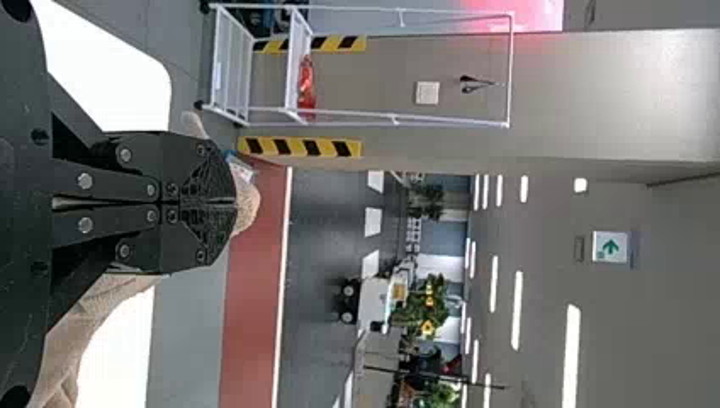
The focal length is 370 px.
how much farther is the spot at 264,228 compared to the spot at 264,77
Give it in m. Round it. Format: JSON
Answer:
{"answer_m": 0.5}
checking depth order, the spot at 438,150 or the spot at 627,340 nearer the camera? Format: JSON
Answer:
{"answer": "spot at 438,150"}
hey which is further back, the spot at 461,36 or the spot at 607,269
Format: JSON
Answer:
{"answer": "spot at 607,269"}
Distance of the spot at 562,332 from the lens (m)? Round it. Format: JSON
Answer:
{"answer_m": 4.0}
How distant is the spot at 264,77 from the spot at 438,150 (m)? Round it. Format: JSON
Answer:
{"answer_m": 1.2}
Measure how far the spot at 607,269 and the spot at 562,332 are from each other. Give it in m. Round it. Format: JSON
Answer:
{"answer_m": 1.3}
